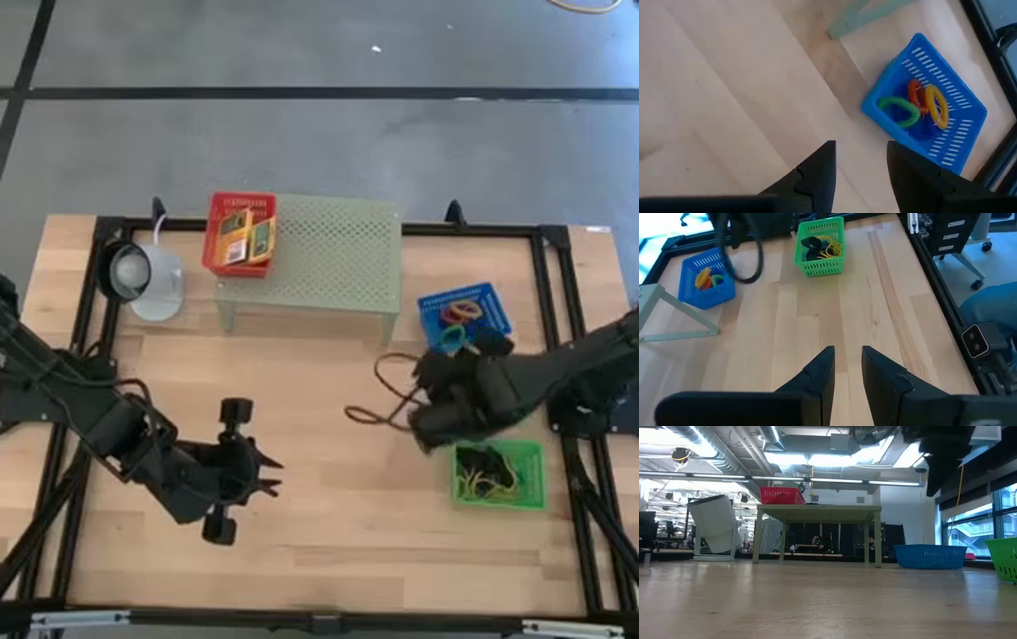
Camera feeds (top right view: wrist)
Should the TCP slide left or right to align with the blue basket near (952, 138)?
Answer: Right
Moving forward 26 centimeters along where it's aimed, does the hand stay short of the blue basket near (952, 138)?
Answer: No
